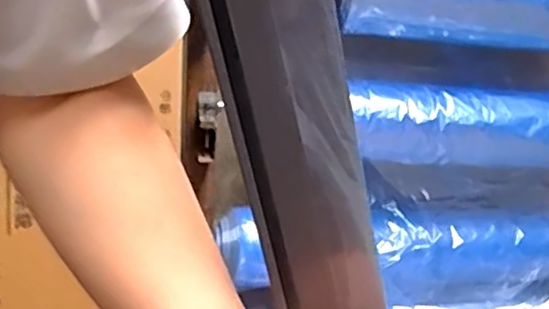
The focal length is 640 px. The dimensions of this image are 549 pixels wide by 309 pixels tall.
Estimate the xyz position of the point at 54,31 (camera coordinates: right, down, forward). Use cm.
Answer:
(-9.0, -5.1, 29.2)

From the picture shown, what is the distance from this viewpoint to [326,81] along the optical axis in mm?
262

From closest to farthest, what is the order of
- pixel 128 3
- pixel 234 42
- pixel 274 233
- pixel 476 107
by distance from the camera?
pixel 234 42 → pixel 274 233 → pixel 128 3 → pixel 476 107

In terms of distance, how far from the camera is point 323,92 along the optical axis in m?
0.263

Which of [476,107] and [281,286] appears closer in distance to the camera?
[281,286]

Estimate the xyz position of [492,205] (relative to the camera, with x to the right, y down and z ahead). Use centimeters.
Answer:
(67.0, 15.7, 190.3)

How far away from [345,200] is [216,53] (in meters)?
0.084

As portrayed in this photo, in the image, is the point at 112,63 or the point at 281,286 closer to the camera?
the point at 281,286

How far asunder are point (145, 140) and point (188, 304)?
84mm

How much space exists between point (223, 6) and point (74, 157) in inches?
4.57

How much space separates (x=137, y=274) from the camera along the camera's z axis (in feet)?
0.967

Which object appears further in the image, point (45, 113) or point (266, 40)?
point (45, 113)

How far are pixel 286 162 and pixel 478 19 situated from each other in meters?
1.582

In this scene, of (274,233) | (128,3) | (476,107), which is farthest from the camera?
(476,107)

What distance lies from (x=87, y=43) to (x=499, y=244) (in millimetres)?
1837

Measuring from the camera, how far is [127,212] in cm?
30.2

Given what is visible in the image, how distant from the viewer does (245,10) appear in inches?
9.74

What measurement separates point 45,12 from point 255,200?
0.378 ft

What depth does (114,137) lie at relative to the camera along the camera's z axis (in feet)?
1.023

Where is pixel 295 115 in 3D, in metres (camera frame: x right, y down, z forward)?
(0.009, -0.015, 0.264)

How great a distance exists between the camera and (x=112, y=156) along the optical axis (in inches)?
12.18

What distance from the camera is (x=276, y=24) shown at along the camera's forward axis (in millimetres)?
253

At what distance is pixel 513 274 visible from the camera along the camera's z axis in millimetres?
1931
